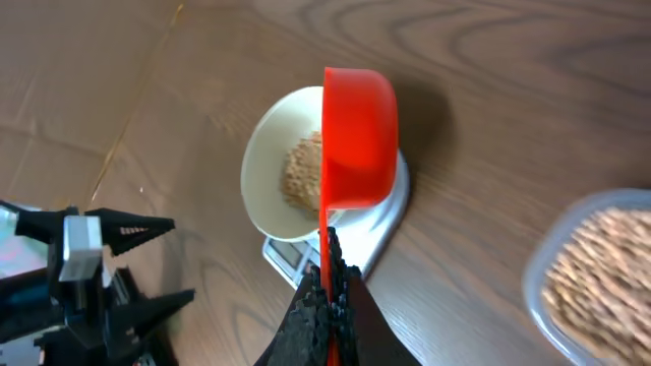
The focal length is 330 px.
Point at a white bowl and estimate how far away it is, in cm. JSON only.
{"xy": [290, 121], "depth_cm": 39.0}
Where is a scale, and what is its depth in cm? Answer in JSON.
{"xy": [364, 233], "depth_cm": 36.1}
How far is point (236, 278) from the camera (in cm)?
50.9
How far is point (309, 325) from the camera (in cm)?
7.0
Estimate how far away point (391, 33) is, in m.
0.440
